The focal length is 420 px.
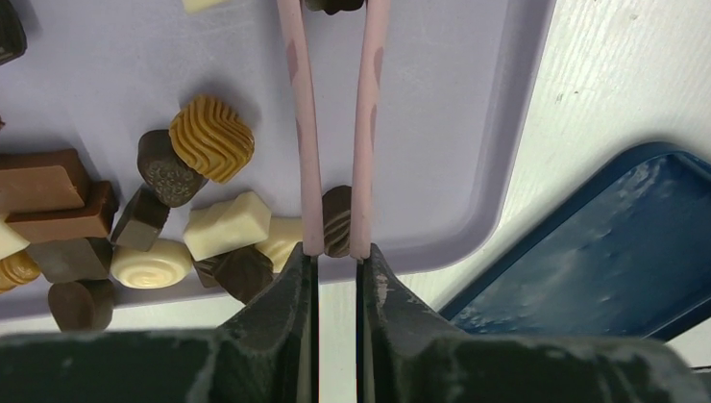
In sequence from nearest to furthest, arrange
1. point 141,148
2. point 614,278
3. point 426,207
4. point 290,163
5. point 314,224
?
1. point 314,224
2. point 141,148
3. point 290,163
4. point 426,207
5. point 614,278

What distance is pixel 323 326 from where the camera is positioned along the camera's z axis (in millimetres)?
273

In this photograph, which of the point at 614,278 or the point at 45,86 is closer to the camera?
the point at 45,86

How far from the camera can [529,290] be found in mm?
269

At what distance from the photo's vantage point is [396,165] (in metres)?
0.19

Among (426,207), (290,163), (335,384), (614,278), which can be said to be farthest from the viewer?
(335,384)

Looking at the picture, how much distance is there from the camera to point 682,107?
0.640ft

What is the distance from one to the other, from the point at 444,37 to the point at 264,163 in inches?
3.53

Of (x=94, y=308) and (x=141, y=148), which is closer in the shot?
(x=141, y=148)

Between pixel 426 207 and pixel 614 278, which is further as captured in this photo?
pixel 614 278

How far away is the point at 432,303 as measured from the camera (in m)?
0.27

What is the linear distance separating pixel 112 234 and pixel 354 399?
252 mm

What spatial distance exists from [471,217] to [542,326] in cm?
13.7

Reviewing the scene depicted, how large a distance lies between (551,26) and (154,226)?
0.587 feet

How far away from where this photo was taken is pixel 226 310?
248mm

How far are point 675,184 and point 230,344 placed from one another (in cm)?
26.2

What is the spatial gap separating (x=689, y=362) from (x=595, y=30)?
0.37m

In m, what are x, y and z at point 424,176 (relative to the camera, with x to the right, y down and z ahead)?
(0.032, -0.012, 0.198)

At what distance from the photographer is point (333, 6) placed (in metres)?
0.13

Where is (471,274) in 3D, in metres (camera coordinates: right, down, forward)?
(0.070, 0.044, 0.255)

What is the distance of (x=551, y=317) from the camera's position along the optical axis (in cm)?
29.4

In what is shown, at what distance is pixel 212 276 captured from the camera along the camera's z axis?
200 mm

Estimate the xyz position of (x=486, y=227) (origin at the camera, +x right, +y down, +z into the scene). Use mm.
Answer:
(68, 13, 216)
